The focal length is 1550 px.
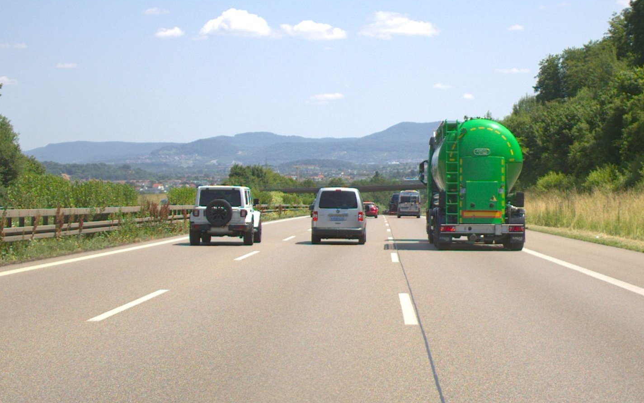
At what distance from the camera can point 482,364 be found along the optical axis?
13.6 metres

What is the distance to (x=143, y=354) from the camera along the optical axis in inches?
556

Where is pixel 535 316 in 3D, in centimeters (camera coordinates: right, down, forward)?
(260, 139, 1880)

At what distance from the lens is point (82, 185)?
162 ft

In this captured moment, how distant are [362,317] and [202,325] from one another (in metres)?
2.20

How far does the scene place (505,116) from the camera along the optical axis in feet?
144

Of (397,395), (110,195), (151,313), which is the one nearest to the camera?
(397,395)

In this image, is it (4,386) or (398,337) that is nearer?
(4,386)

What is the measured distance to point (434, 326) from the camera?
1731 centimetres

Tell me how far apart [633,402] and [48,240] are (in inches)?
1030

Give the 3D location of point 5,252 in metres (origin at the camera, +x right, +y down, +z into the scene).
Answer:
(-6.49, 1.03, 31.93)

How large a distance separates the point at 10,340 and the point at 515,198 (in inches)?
1156

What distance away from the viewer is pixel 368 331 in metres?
16.7

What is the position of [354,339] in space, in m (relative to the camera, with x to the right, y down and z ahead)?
(0.33, 1.39, 15.67)

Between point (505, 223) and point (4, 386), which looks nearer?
point (4, 386)

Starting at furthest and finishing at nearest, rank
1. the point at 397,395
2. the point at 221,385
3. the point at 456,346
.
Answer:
the point at 456,346
the point at 221,385
the point at 397,395

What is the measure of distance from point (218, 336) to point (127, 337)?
940mm

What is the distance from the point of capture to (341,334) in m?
16.3

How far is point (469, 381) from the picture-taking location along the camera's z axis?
40.3ft

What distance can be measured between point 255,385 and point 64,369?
1856 millimetres

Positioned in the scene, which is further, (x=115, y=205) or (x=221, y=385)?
(x=115, y=205)

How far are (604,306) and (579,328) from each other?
363 cm

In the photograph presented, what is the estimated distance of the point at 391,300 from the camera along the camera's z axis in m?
21.3
